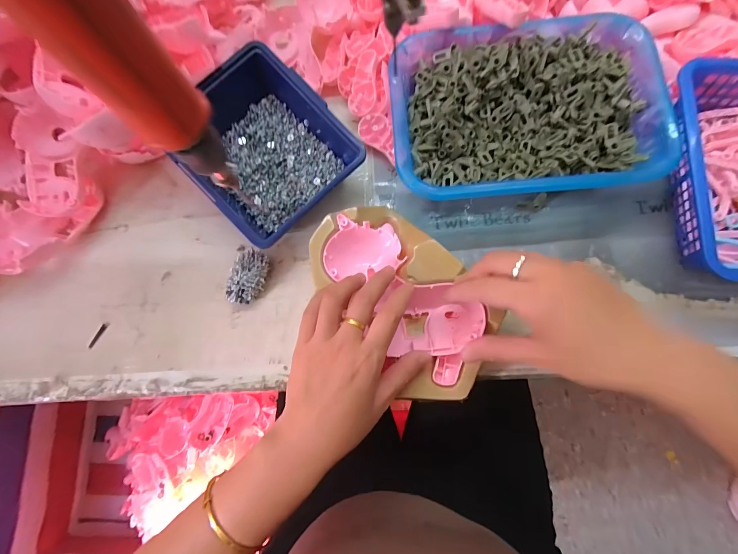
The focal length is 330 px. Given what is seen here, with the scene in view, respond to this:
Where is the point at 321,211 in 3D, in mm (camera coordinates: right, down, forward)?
(-53, -74, 368)

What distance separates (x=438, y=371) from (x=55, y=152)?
48.0cm

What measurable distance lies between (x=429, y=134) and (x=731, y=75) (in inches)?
11.26

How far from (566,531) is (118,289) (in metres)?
1.171

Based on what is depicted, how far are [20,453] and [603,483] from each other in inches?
59.56

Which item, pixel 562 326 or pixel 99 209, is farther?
pixel 99 209

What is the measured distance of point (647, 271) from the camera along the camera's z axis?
33.7 cm

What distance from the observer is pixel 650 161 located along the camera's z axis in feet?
1.013

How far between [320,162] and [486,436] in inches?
17.98

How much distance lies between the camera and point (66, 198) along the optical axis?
36.8cm

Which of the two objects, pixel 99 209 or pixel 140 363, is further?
pixel 99 209

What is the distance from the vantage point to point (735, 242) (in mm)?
311

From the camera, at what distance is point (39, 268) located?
35.3 centimetres

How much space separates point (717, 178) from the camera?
332 millimetres

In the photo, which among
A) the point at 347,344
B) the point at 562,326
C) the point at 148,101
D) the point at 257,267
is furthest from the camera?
the point at 257,267

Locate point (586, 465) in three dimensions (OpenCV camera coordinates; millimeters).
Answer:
(602, 521, 914)

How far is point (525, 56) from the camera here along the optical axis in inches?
12.74

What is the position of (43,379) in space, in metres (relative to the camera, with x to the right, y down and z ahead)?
(-0.343, 0.108, 0.348)

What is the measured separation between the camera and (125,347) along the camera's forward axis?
35.3 cm

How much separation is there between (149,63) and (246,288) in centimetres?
23.8

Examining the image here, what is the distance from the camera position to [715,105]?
336 mm

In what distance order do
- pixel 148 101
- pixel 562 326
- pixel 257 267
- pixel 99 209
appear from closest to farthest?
pixel 148 101
pixel 562 326
pixel 257 267
pixel 99 209

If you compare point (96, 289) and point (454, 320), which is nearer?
point (454, 320)
